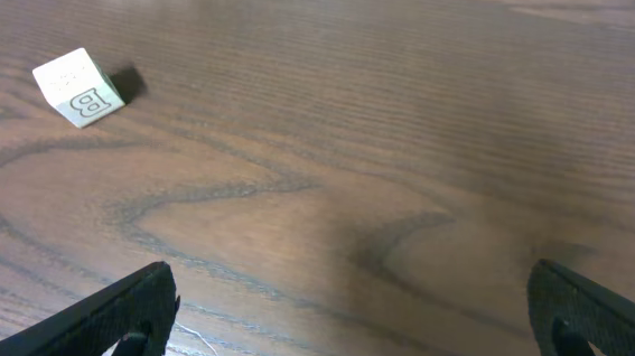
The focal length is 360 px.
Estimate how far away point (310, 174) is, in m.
0.216
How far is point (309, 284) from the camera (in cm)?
18.8
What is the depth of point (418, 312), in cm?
18.3
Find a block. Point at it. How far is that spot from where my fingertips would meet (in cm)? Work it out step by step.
Where the fingertips would meet: at (345, 289), depth: about 9.5 cm
Block: at (78, 91), depth: about 20.8 cm
Forward = object depth - fingertip depth = 20.8 - 9.5 = 11.3 cm
Right of the fingertips: about -15.4 cm
Down from the fingertips: about -7.2 cm
Total distance = sqrt(forward^2 + right^2 + down^2) = sqrt(11.3^2 + (-15.4)^2 + (-7.2)^2) = 20.4 cm
